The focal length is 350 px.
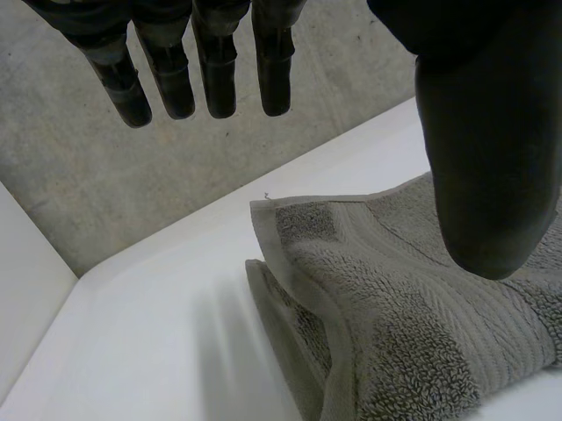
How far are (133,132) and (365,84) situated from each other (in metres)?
0.45

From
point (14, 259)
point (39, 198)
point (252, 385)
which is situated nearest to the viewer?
point (252, 385)

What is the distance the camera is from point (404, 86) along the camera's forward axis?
27.87 inches

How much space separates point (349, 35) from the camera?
2.130 feet

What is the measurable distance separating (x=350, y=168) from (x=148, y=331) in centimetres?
34.3

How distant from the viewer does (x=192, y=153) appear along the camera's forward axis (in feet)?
2.04

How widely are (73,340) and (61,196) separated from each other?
288mm

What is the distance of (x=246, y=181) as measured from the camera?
663mm

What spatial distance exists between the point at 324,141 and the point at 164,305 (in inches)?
17.76

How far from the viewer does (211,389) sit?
0.773 feet

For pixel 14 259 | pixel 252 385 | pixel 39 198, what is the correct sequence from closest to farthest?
pixel 252 385 < pixel 14 259 < pixel 39 198

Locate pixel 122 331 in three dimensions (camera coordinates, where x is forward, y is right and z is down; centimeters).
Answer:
(36.2, -16.8, 12.5)

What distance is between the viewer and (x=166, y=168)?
2.022ft

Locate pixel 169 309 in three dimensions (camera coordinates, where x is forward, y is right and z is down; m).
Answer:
(0.363, -0.118, 0.101)

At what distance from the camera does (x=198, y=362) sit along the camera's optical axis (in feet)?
0.87

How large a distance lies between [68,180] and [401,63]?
660 mm

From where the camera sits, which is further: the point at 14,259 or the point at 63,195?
the point at 63,195

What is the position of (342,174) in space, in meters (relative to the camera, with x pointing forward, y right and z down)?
(0.504, 0.088, -0.058)

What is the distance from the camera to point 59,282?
1.772 feet

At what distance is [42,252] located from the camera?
0.54 m

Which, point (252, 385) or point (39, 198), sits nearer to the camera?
point (252, 385)

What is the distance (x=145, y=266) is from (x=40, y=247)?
18.9 cm

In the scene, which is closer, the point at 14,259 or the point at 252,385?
the point at 252,385
